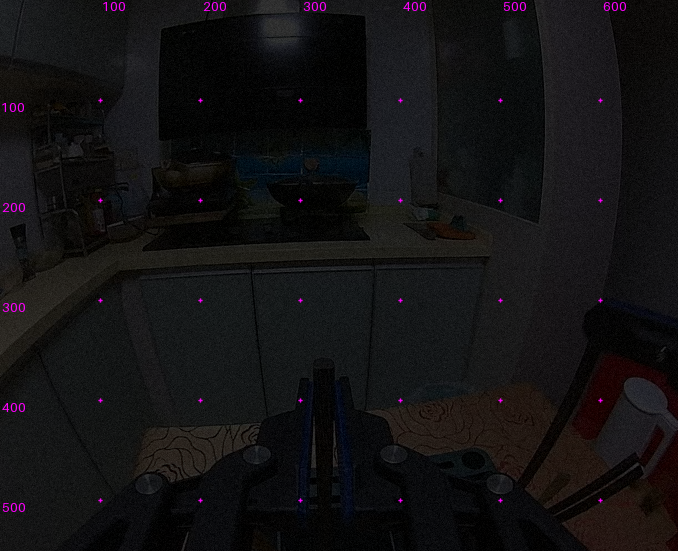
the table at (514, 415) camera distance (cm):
46.5
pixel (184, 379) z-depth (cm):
107.3
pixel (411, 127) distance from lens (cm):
141.7
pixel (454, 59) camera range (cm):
112.7
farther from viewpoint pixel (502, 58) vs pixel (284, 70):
pixel (284, 70)
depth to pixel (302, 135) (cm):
137.5
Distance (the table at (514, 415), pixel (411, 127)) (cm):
129.9
